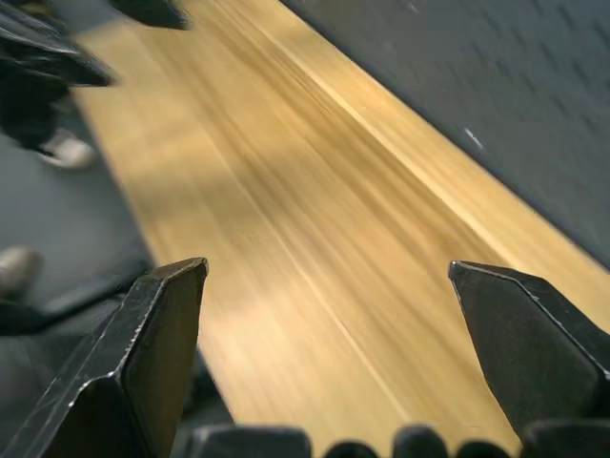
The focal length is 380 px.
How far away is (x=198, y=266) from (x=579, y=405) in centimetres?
8.3

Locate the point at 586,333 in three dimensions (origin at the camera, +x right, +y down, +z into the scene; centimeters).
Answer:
(4.9, 1.8, 6.3)

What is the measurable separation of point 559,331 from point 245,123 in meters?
0.349

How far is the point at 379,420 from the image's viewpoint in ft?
0.765

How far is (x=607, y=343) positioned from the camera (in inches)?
2.42

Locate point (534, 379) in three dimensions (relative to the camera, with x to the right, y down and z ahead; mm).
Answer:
(45, 29, 71)

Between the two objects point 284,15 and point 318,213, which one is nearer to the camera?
point 318,213

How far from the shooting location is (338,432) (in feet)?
0.759

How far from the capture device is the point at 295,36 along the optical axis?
444 millimetres

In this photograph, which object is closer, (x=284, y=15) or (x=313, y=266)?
(x=313, y=266)

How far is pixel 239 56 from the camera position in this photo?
432 mm

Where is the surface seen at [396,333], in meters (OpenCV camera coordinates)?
(0.067, 0.073, 0.261)

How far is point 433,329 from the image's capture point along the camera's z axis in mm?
261

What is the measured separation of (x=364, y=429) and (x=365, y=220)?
153mm

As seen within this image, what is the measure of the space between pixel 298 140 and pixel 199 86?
139 mm

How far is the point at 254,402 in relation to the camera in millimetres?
244

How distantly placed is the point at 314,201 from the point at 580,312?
0.854 ft

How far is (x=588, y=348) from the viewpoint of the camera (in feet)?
0.198

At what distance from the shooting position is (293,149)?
1.162 ft

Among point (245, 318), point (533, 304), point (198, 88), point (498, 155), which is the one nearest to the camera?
point (533, 304)

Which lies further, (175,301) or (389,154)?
(389,154)

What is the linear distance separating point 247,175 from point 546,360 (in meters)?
0.297

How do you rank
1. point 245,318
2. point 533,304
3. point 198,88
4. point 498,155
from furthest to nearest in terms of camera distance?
point 198,88
point 498,155
point 245,318
point 533,304
